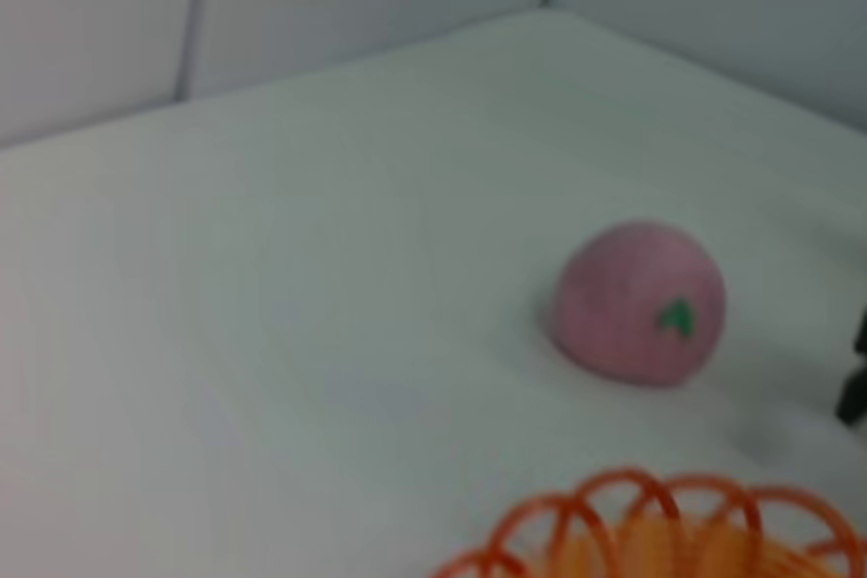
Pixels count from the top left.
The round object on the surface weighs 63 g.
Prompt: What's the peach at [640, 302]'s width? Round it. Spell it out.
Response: Six centimetres

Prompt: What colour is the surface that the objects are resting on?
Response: The surface is a pale greyish white.

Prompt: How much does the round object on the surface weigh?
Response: The round object weighs 63 g.

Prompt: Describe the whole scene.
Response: A round pink object with a small green mark rests on a pale surface, with an orange item with a looped edge partly visible in front of it. Pale walls or panels stand behind the surface, and a dark object pokes in at the right edge. The picture is somewhat blurry.

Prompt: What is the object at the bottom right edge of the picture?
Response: It is an orange basket-like item with a looped rim, only partly in view.

